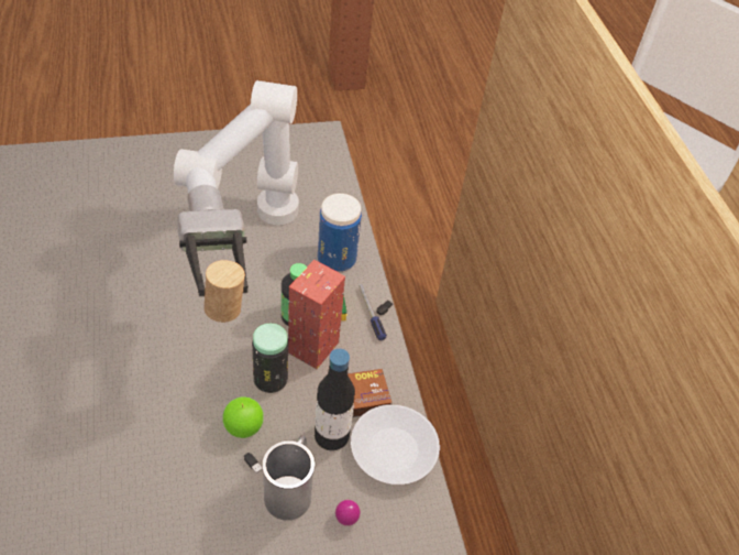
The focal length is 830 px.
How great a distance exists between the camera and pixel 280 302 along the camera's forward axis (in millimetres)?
1527

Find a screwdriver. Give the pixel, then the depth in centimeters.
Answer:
[374,318], 155.4 centimeters

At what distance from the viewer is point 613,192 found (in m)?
1.44

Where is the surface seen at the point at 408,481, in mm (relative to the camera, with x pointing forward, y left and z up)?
(1337, -63, -328)

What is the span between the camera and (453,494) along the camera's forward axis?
217.7 centimetres

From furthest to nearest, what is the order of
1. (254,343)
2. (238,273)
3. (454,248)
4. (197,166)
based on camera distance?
(454,248) > (197,166) > (254,343) > (238,273)

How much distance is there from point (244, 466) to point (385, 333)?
14.26 inches

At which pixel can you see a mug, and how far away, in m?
[288,471], 1.333 m

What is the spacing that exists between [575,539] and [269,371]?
0.80m

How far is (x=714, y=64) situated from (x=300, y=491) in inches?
70.80

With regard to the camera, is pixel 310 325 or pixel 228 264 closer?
pixel 228 264

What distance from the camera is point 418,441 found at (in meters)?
1.41

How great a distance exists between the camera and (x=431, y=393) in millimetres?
2374

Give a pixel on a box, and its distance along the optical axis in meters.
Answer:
[315,314], 1.376 meters

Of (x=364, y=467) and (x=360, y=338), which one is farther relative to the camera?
(x=360, y=338)

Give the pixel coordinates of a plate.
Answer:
(395, 444)

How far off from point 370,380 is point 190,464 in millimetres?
334

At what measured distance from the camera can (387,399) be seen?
142.9 centimetres

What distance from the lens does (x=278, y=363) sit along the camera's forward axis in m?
1.38

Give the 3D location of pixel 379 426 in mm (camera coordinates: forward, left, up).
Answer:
(1418, -18, -254)

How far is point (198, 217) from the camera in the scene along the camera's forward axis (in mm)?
1363
